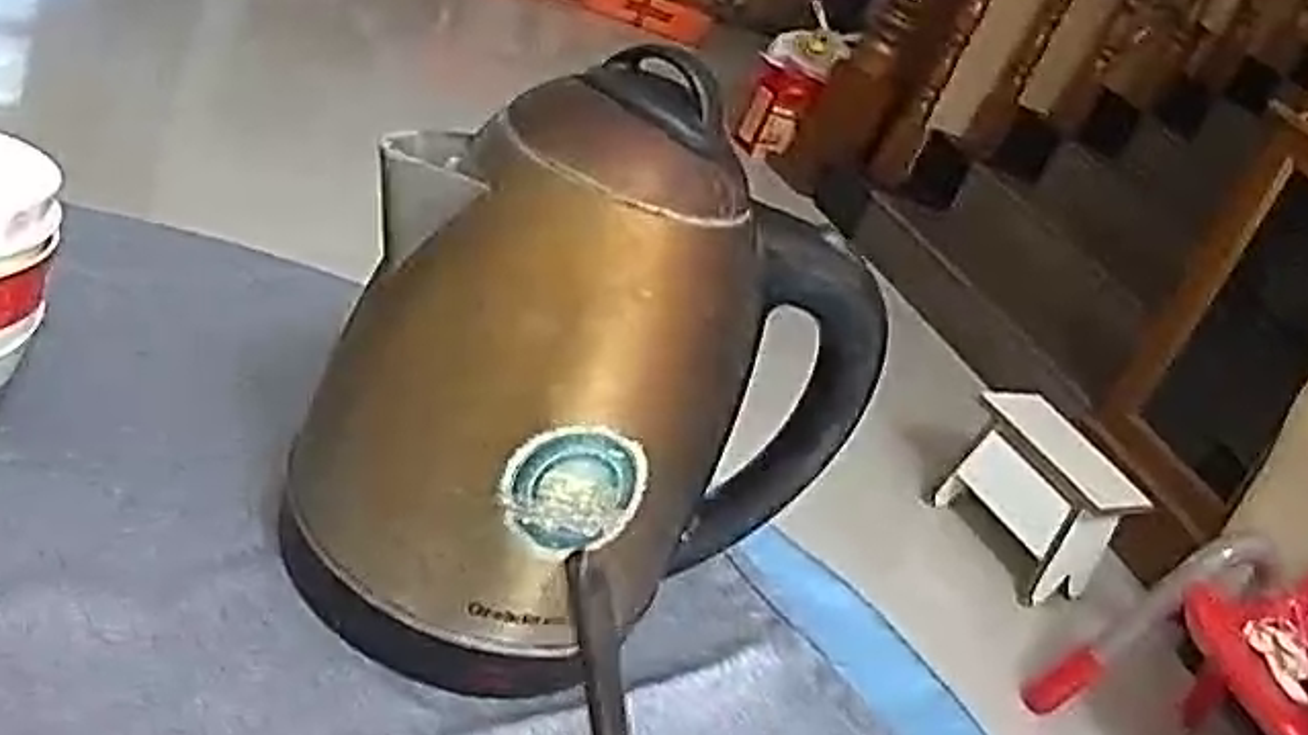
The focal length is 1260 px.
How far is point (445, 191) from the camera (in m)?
0.41
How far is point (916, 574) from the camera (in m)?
1.92
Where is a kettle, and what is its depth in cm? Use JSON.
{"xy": [588, 390], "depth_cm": 41.3}
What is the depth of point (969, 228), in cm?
302.2
